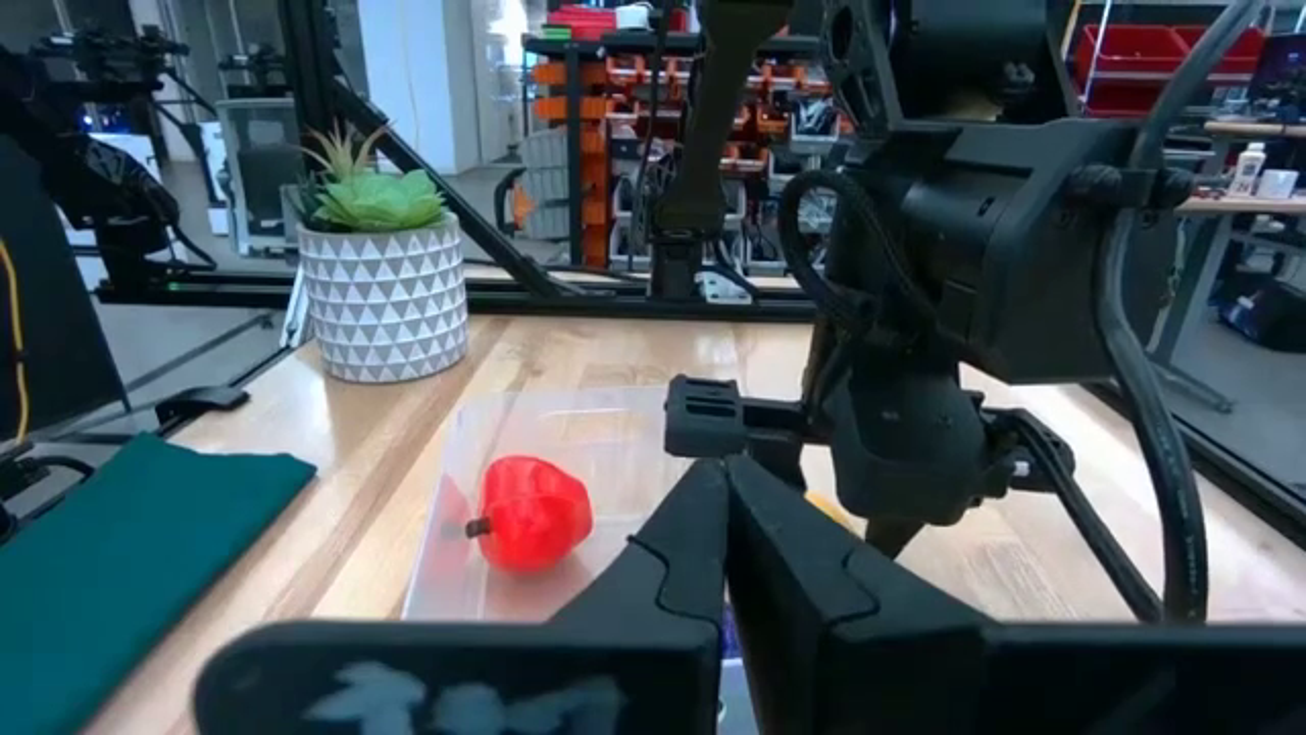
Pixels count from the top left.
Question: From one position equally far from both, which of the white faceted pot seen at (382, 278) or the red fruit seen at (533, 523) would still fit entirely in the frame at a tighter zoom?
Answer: the red fruit

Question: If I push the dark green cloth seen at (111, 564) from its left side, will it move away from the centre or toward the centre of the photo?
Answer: toward the centre

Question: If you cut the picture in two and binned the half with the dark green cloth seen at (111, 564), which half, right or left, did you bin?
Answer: left

